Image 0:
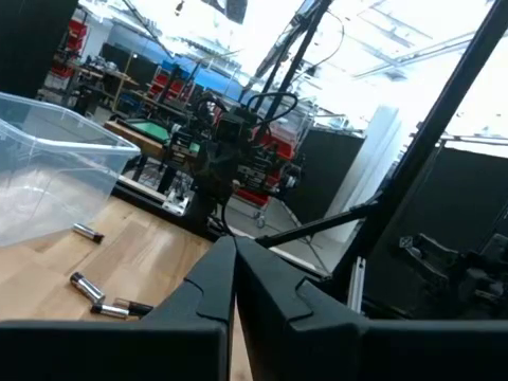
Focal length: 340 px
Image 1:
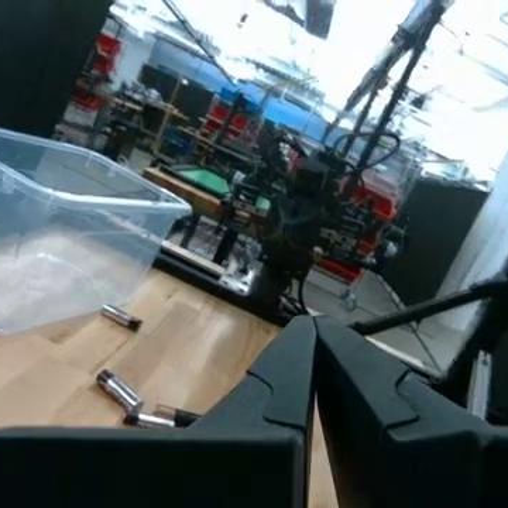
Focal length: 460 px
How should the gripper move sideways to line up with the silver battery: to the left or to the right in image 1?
left
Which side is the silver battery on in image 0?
left
